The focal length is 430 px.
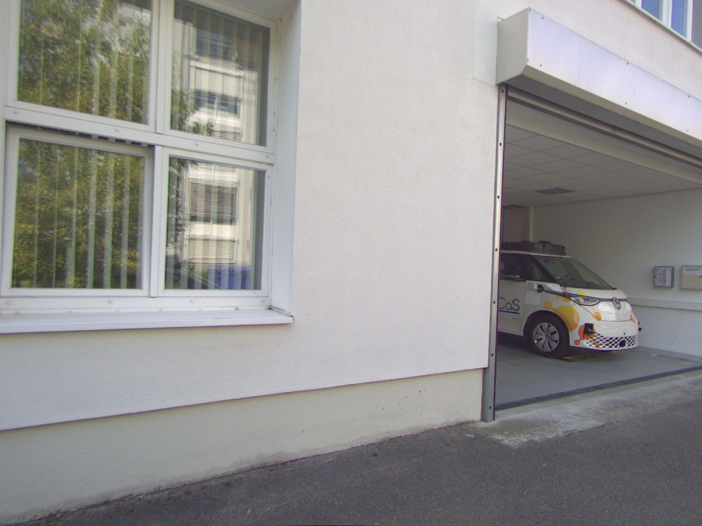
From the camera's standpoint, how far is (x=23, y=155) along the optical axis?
6.69 meters

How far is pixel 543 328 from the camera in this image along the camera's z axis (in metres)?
7.77

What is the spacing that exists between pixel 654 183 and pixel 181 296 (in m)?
8.84

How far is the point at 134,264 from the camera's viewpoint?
2959 mm

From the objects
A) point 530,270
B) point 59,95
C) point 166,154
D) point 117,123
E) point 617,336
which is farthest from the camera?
point 530,270

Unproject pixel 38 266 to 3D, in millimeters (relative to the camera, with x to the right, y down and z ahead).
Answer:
(-1981, 19, 2641)

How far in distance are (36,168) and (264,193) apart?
18.4ft

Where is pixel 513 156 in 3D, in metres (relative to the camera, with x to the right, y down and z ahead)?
(2.48, -1.57, 6.77)

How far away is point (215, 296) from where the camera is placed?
3253 mm

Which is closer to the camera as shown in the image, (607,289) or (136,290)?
(136,290)

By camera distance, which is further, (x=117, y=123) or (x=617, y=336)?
(x=617, y=336)

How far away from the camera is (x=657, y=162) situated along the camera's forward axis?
705cm

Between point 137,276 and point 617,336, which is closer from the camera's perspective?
point 137,276

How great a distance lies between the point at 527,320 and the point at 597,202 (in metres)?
3.49

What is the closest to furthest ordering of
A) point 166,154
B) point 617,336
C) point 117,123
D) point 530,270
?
point 117,123
point 166,154
point 617,336
point 530,270

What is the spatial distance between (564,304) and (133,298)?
688 centimetres

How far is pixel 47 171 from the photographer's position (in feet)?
22.5

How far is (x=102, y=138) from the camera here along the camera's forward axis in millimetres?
3019

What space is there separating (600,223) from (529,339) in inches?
134

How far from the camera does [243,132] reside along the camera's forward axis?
337cm

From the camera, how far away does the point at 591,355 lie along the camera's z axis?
7.52 m

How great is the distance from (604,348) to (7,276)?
899 cm

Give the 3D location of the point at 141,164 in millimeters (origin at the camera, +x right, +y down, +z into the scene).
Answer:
(-1500, -674, 3021)
